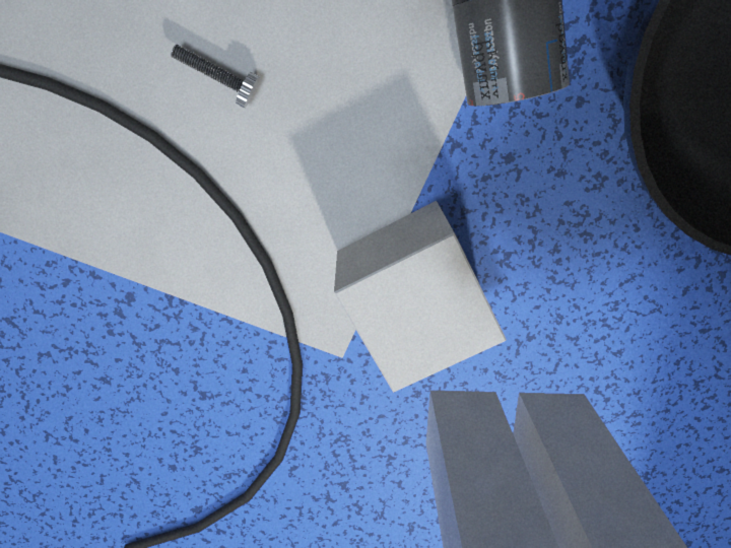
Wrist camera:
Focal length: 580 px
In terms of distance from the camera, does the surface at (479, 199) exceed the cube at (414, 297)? yes
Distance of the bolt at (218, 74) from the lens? 7.7 inches
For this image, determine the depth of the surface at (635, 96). 6.9 inches
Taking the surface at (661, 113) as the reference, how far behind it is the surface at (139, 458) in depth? 2.2 inches
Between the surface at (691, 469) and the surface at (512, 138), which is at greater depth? the surface at (691, 469)
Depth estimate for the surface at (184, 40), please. 7.9 inches
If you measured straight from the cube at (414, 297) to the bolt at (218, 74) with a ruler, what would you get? 3.9 inches
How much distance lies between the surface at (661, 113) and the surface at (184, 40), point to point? 6.7 inches
